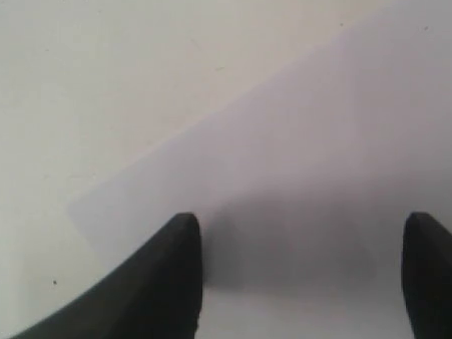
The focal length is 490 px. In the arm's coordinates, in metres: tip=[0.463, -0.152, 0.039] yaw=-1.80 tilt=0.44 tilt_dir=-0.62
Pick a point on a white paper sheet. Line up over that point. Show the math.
White paper sheet: pixel (399, 129)
Where the gripper would land: (294, 238)
Gap right in the image ≈ 0.029 m
Gap up in the image ≈ 0.029 m
Image right, in the arm's axes = (cos(yaw), sin(yaw)) = (cos(-1.80), sin(-1.80)) = (-0.227, -0.974)
Image up, in the arm's axes = (-sin(yaw), cos(yaw)) = (0.974, -0.227)
Move = gap right × image right + gap up × image up = 0.029 × (-0.227, -0.974) + 0.029 × (0.974, -0.227) = (0.022, -0.035) m
Goal = tip + move = (0.463, -0.152) + (0.022, -0.035) = (0.485, -0.187) m
Length of the move = √(0.022² + (-0.035)²) = 0.041 m
Lined up already (within 0.02 m)? 0.041 ≥ 0.02, so no
